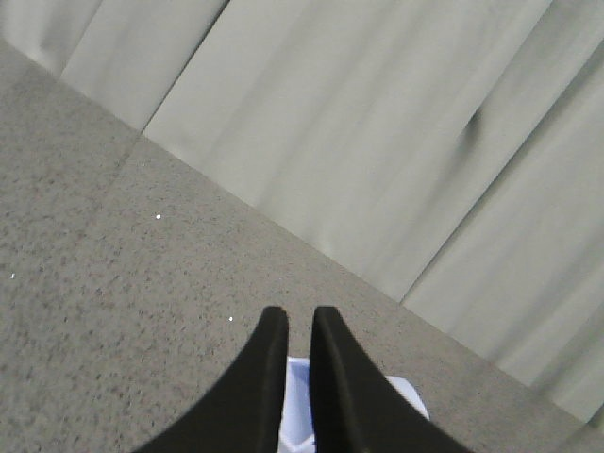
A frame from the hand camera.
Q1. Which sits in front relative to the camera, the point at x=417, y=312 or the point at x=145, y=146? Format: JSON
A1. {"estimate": "point at x=145, y=146"}

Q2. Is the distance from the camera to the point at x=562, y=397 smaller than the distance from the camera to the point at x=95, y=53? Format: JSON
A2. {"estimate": false}

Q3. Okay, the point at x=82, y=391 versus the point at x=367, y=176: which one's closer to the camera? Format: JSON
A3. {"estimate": "point at x=82, y=391"}

